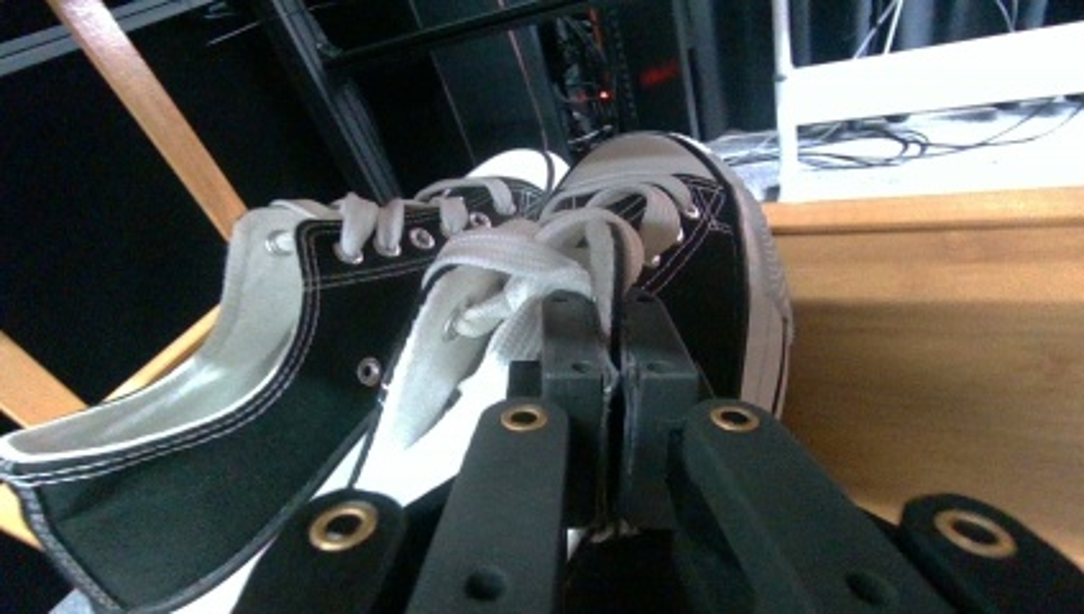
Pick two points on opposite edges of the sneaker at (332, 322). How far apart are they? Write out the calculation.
True span ≈ 19.0 cm
Opposite edges: (65, 570), (489, 178)
Apparent span = √((489 − 65)² + (570 − 178)²) = 577 px
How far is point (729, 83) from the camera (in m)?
1.619
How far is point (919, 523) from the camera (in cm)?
5.6
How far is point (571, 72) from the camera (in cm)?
162.3
